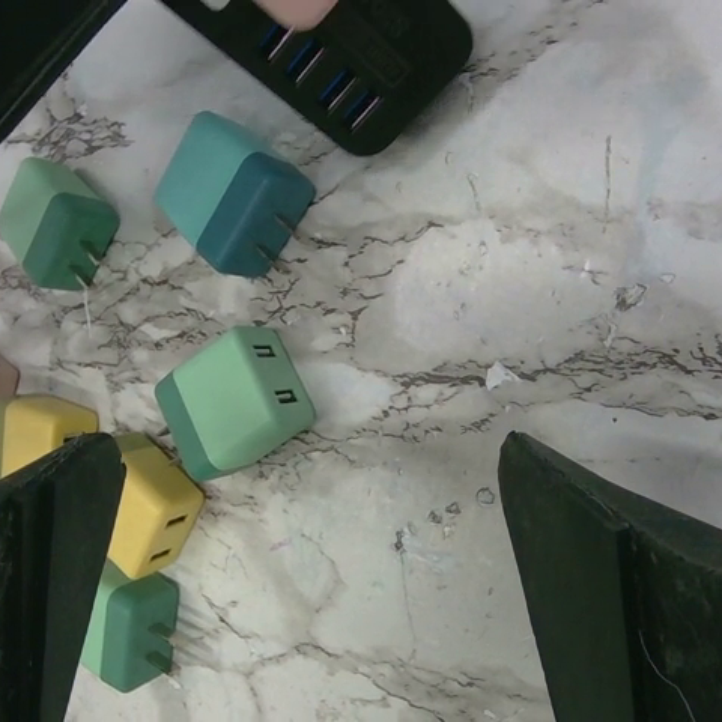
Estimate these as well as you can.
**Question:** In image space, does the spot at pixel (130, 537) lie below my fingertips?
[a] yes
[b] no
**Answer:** [a]

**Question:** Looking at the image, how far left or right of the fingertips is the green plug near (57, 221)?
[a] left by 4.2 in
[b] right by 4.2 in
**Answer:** [a]

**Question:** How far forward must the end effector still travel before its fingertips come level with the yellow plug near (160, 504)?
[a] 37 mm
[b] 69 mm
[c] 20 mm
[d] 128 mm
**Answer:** [a]

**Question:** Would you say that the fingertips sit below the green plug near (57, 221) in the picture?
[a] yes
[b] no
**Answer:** [a]

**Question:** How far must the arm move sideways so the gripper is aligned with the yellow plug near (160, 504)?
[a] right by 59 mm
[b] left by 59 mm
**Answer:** [b]

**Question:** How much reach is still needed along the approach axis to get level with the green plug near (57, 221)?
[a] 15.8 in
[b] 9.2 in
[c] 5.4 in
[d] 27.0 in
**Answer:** [c]

